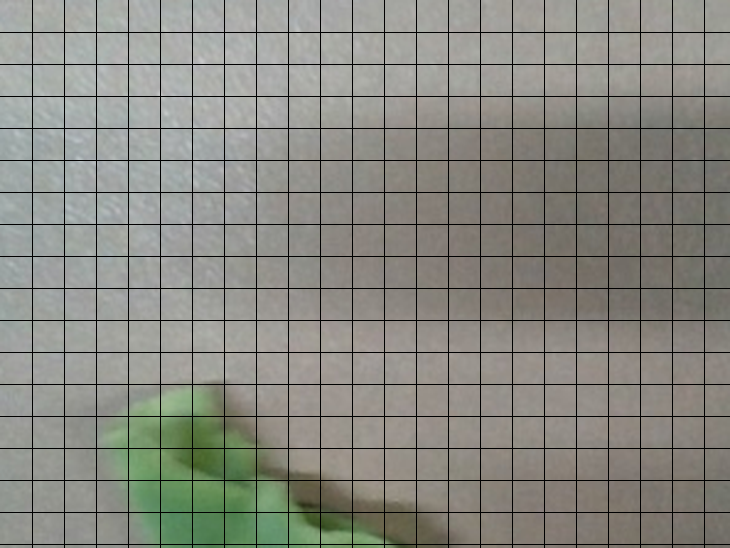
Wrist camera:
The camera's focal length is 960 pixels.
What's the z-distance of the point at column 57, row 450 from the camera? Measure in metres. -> 0.150 m
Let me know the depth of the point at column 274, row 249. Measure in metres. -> 0.143 m
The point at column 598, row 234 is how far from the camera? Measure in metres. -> 0.137 m
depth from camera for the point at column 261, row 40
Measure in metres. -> 0.141 m
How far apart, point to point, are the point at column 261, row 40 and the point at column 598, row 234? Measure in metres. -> 0.055 m
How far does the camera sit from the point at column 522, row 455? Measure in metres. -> 0.141 m
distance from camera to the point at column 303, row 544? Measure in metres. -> 0.136 m
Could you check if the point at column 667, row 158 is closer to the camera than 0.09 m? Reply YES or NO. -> NO
